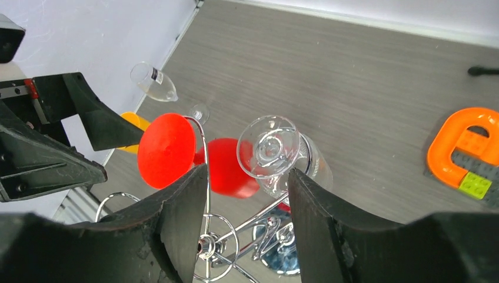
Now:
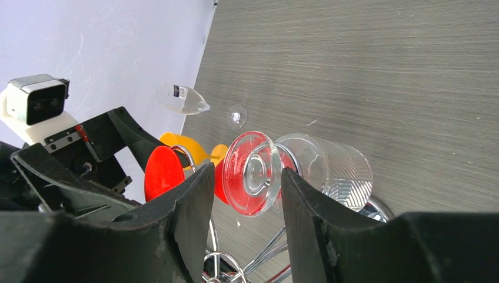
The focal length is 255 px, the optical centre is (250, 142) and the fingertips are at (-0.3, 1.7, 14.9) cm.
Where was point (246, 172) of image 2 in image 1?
[259, 146]
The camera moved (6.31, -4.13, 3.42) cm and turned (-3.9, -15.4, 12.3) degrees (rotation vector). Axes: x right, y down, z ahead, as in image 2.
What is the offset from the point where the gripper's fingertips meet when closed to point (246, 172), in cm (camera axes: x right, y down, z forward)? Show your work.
Same point in image 1: (259, 146)
Lens distortion: small
Without the rotation = (259, 146) rotated by (3.9, 15.4, -12.3) degrees = (328, 119)
Disparity in x = 328 - 246 = 82 px
Pixels from centre = 328 - 250 = 78 px
Depth = (focal length * move right - pixels from centre * move ahead) / disparity = (255 * 6.31 - 78 * 3.42) / 82 = (1609.05 - 266.76) / 82 = 1342.29 / 82 = 16.4 cm
Right of the camera = (x - centre x) * depth / focal length = (246 - 250) * 16.4 / 255 = -0.3 cm
Down from the camera = (y - centre y) * depth / focal length = (172 - 142) * 16.4 / 255 = 1.9 cm
From the fingertips = (right, down, depth) - fingertips = (-0.3, 1.9, 16.4) - (-0.3, 1.7, 14.9) = (0.0, 0.2, 1.5) cm
Between the fingers? maybe
